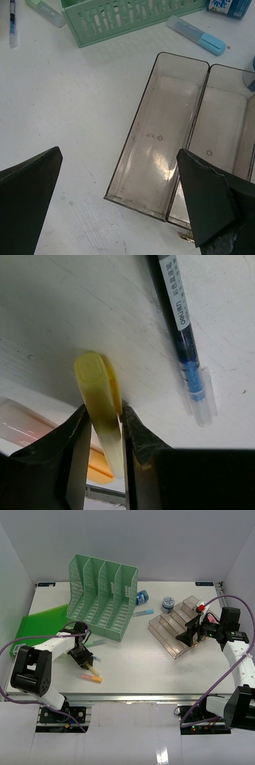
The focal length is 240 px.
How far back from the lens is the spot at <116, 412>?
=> roughly 127 mm
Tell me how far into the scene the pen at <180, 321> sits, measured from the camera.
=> roughly 94 mm
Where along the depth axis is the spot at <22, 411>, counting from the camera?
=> roughly 144 mm
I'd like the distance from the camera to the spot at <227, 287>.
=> roughly 94 mm
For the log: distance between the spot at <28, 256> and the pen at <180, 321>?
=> roughly 60 mm
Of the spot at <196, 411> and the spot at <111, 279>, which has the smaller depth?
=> the spot at <111, 279>
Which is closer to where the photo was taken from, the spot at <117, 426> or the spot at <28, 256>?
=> the spot at <28, 256>
